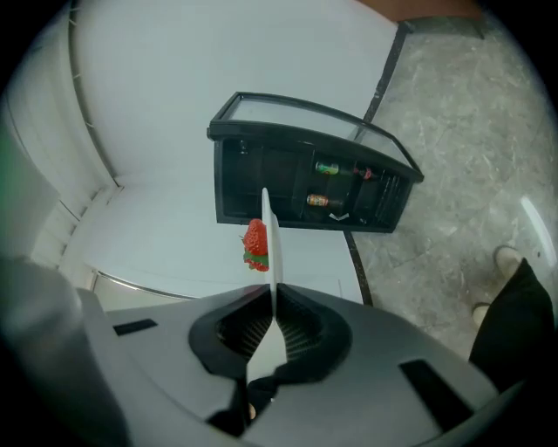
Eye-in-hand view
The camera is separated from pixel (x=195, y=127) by 76.1 centimeters.
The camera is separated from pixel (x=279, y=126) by 35.4 centimeters.
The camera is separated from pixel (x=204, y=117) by 72.2 centimeters.
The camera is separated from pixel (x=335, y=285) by 84.3 centimeters.
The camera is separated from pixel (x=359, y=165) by 54.3 centimeters.
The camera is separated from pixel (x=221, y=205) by 51.3 centimeters.
